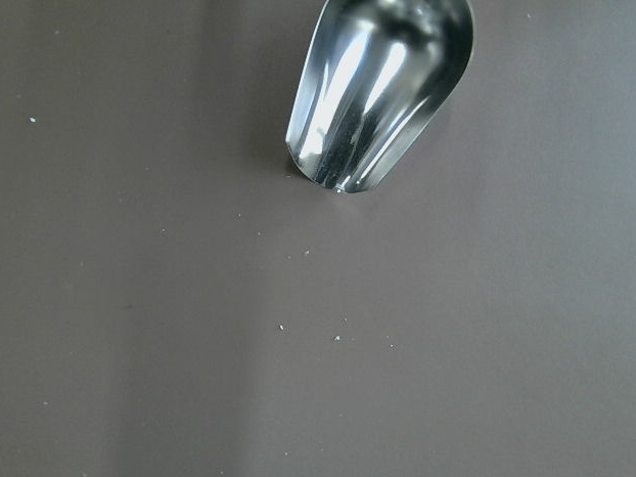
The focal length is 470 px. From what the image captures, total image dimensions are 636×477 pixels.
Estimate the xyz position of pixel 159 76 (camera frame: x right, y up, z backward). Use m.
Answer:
(-0.111, 0.113, -0.329)

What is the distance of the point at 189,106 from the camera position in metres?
0.33

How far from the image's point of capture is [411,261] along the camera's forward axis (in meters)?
0.33

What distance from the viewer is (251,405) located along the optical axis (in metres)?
0.33

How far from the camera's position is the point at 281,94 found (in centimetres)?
33.0

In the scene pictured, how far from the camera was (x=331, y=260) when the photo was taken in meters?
0.33

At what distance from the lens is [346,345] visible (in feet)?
1.08

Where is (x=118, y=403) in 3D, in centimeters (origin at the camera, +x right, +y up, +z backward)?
(-13.8, -11.4, -32.7)

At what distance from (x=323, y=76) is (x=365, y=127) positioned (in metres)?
0.04

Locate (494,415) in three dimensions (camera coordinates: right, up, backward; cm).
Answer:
(12.3, -12.3, -32.9)

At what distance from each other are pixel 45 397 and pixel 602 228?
0.41 meters

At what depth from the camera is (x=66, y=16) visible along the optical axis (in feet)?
1.08

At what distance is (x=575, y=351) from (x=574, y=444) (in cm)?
6.5

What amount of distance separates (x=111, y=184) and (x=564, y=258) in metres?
0.32

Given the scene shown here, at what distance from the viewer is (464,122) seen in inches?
13.00

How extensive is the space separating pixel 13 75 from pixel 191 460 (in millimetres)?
295

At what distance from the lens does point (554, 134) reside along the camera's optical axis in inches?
13.02

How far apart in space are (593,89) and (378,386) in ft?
0.84
